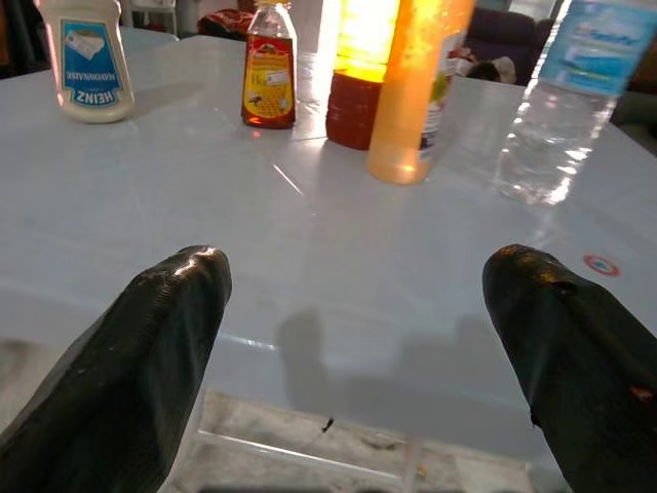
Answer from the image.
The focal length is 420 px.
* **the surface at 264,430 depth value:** 98.2cm
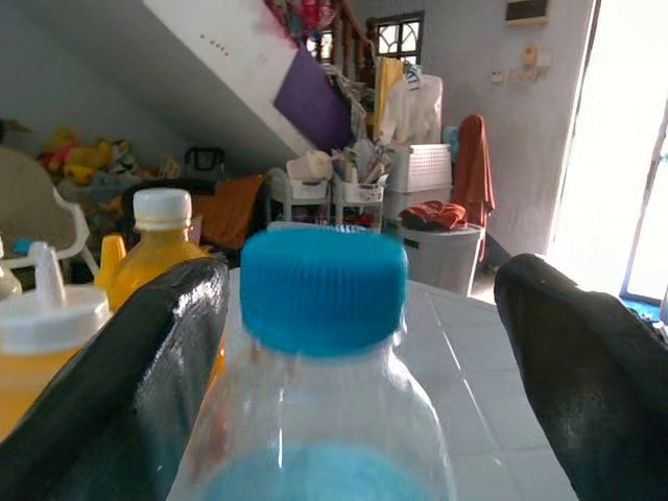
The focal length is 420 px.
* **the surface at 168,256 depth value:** 24.1cm
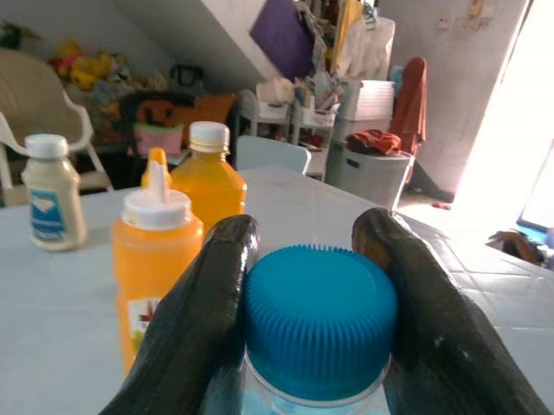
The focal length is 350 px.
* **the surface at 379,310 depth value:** 6.3cm
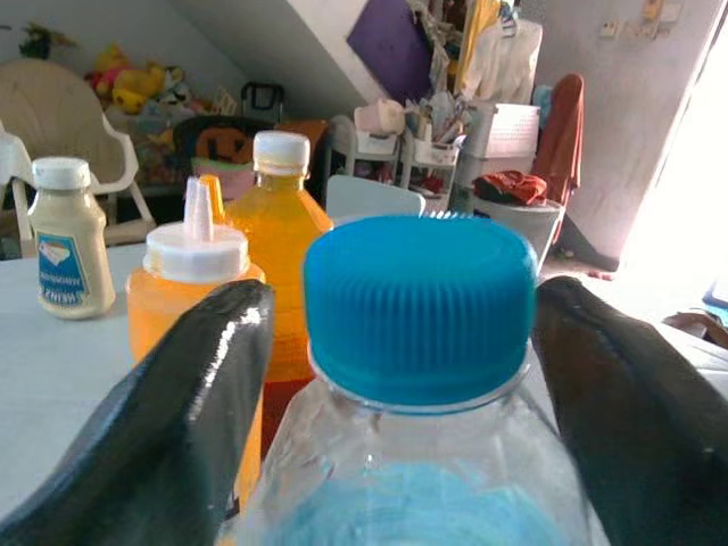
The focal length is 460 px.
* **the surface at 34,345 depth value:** 38.8cm
